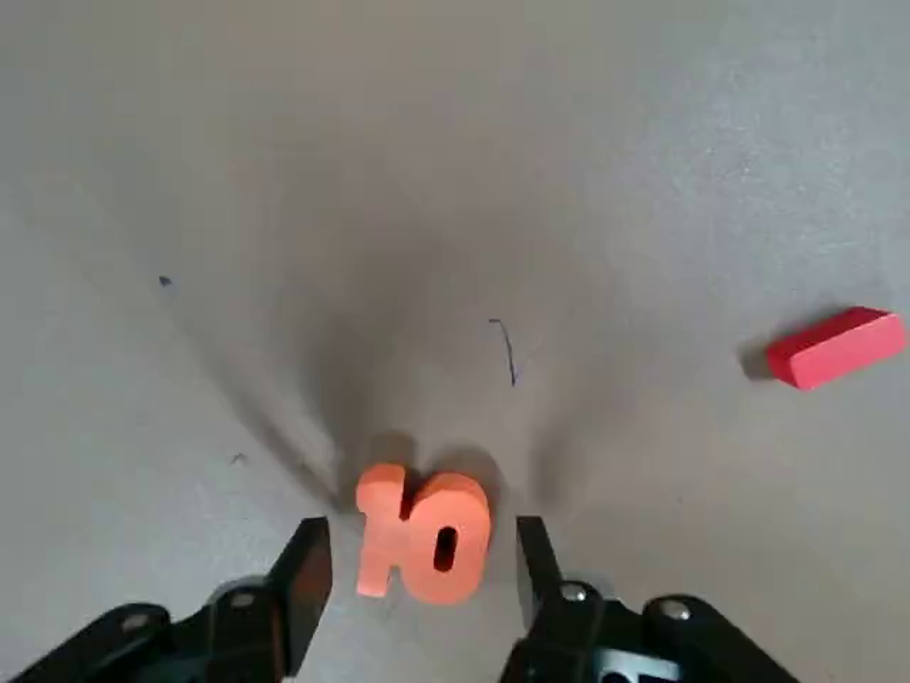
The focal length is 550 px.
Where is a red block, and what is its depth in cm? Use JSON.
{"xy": [858, 337], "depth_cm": 15.0}
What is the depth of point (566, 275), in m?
0.155
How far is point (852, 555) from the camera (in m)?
0.175
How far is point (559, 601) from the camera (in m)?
0.102
